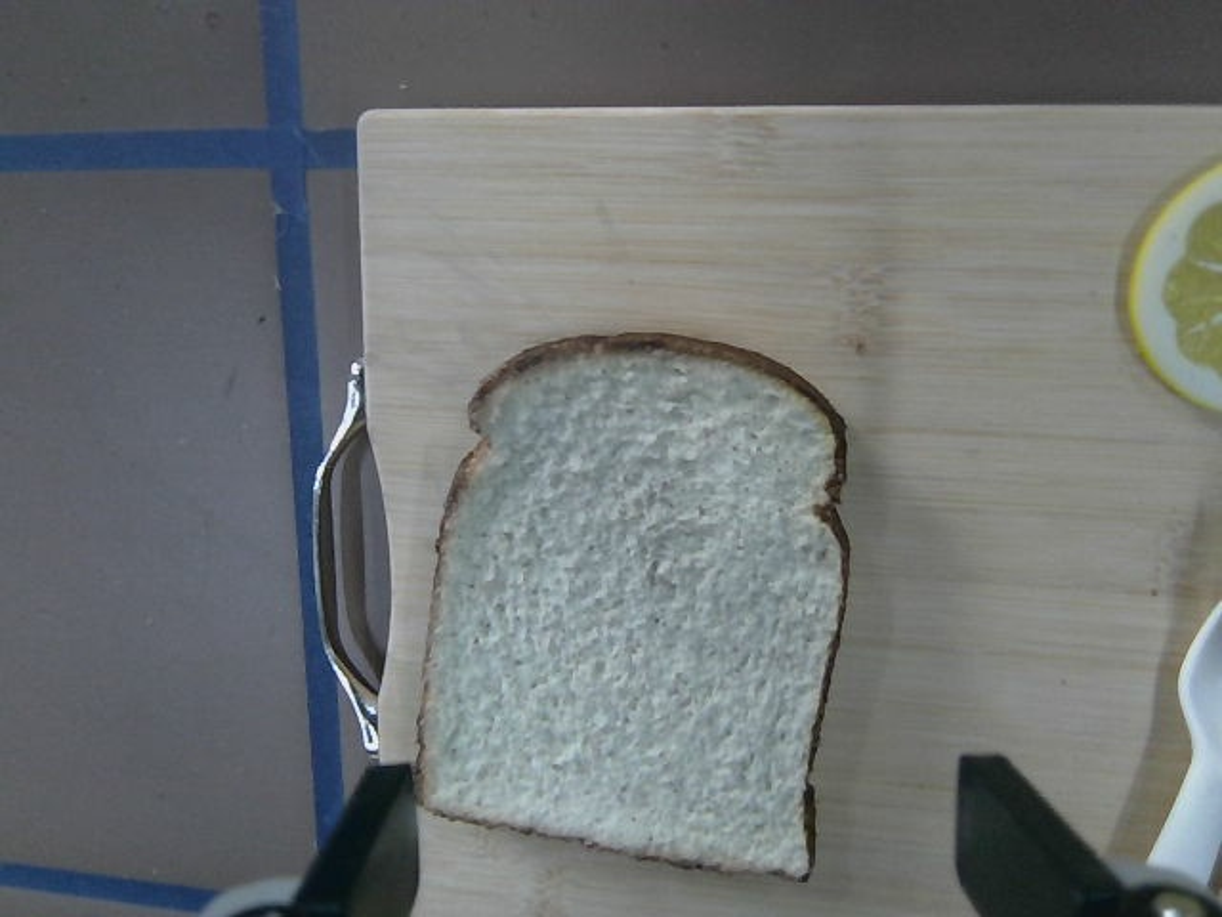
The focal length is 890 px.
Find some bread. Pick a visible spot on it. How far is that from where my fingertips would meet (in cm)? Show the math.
Where the fingertips would meet: pixel (681, 781), depth ≈ 16.0 cm
Bread: pixel (642, 545), depth ≈ 21.2 cm
Ahead = object depth − fingertip depth = 21.2 − 16.0 = 5.2 cm
Right of the fingertips ≈ -0.5 cm
Down from the fingertips ≈ -3.8 cm
Straight-line distance = √(ahead² + right² + down²) = √(5.2² + (-0.5)² + (-3.8)²) = 6.5 cm
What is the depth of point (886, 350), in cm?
21.0
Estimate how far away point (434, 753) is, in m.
0.232
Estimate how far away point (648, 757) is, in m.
0.223
